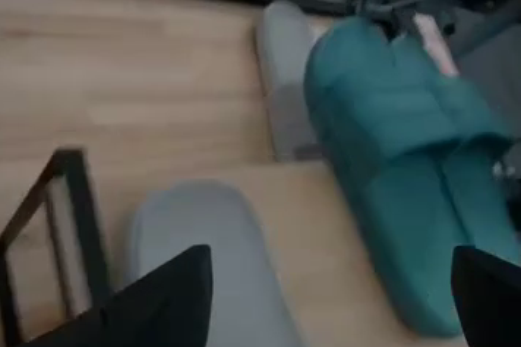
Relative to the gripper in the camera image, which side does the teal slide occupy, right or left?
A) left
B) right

B

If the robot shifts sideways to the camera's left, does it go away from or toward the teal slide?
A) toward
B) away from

B

